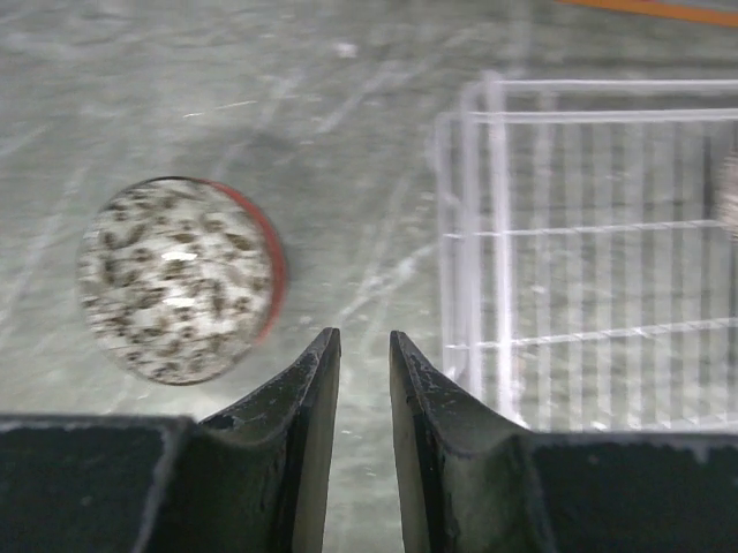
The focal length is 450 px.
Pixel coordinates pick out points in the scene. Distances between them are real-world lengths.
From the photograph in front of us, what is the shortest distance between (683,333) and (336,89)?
0.385 m

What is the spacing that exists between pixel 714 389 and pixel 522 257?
0.772ft

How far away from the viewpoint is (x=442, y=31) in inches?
14.65

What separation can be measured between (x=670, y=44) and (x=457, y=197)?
242 millimetres

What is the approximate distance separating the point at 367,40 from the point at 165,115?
0.171 meters

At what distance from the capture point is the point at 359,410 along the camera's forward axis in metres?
0.383

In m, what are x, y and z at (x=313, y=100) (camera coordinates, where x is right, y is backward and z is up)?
(-0.044, -0.361, 0.144)

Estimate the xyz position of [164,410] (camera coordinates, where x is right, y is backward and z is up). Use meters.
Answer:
(-0.164, -0.362, -0.106)

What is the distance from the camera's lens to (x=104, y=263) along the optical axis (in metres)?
0.239

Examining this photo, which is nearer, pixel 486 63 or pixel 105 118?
pixel 105 118

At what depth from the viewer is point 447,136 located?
37.8cm

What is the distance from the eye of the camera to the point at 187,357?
0.246 m

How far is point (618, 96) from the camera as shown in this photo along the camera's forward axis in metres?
0.397

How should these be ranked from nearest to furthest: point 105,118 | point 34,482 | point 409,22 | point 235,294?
1. point 34,482
2. point 235,294
3. point 105,118
4. point 409,22

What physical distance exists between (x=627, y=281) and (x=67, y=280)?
0.473 meters

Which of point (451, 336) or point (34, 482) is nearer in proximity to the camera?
point (34, 482)

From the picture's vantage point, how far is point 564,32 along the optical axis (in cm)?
38.7

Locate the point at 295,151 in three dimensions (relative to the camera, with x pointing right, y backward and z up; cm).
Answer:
(-5.8, -36.2, 10.3)

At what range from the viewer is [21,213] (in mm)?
338

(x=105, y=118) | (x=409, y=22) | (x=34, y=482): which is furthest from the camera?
(x=409, y=22)

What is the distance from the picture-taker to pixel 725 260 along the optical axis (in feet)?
1.382

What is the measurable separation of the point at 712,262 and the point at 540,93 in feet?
0.750

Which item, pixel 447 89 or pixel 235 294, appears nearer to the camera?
pixel 235 294
